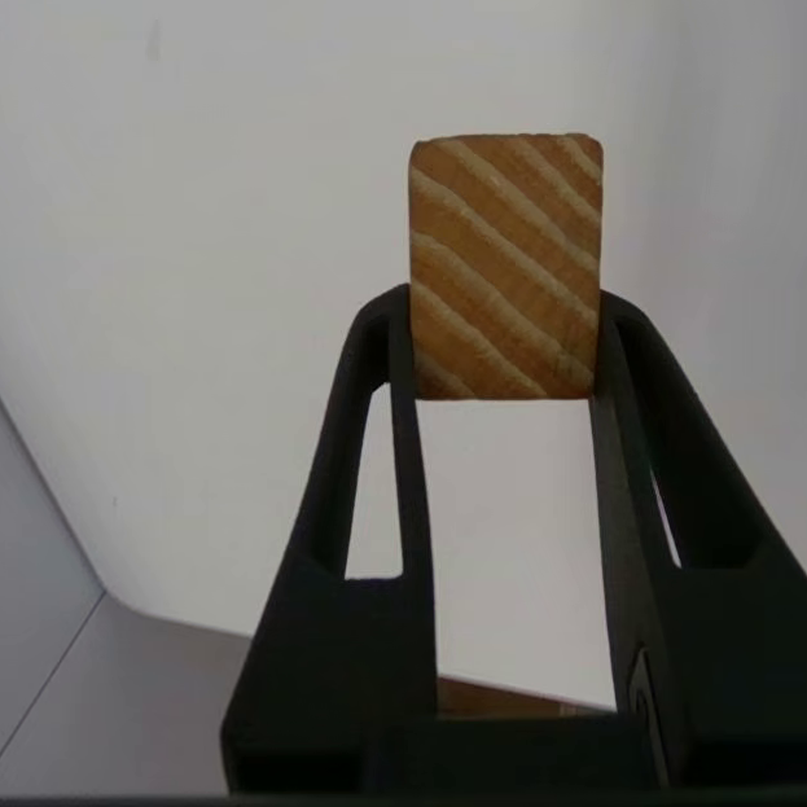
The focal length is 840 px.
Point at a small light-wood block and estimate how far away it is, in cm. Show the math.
Position in the image: (504, 189)
Edges: (505, 135), (505, 398)
Size in pixels = 398 - 135 = 263 px
Actual size ~ 3.5 cm
Distance = focal length * actual size / size in pixels = 840 * 3.5 / 263 = 11.2 cm
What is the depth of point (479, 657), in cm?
47.5
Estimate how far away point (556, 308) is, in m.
0.111
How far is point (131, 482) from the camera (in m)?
0.458
